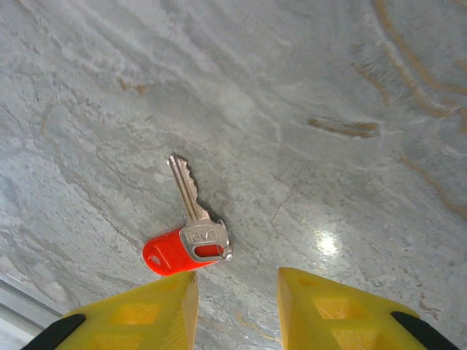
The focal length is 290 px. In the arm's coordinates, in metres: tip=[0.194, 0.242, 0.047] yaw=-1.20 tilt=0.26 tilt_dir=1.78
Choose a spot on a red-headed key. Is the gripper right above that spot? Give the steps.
Red-headed key: pixel (196, 236)
Going straight down, the gripper lands at: (257, 225)
Error right in the picture ≈ -0.026 m
Error up in the picture ≈ -0.007 m
Picture right, in the arm's axes = (cos(yaw), sin(yaw)) = (cos(-1.20), sin(-1.20)) = (0.362, -0.932)
Picture up, in the arm's axes = (-sin(yaw), cos(yaw)) = (0.932, 0.362)
Move = error right × picture right + error up × picture up = -0.026 × (0.362, -0.932) + (-0.007) × (0.932, 0.362) = (-0.016, 0.022) m
Goal = tip + move = (0.194, 0.242) + (-0.016, 0.022) = (0.178, 0.264) m
Distance to move = √((-0.016)² + 0.022²) = 0.027 m
Lined up (within 0.02 m)? 0.027 ≥ 0.02, so no
